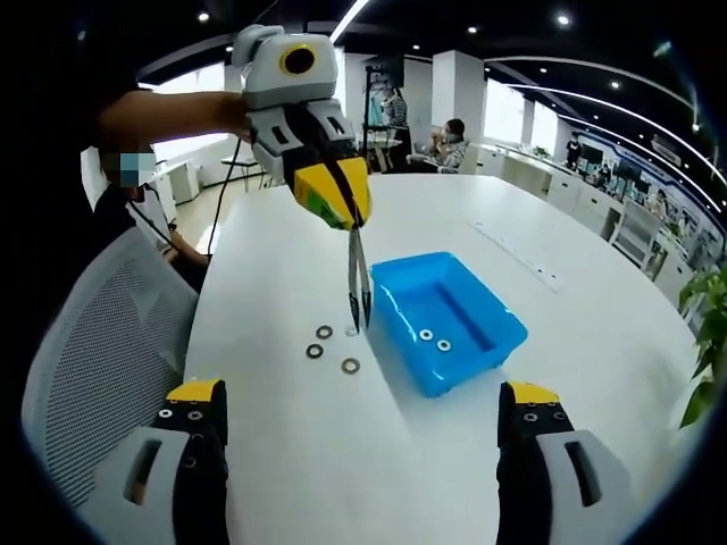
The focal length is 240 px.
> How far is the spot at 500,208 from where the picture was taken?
63.5cm.
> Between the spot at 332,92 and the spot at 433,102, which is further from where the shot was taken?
The spot at 433,102.
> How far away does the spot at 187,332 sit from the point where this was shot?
27.9cm.
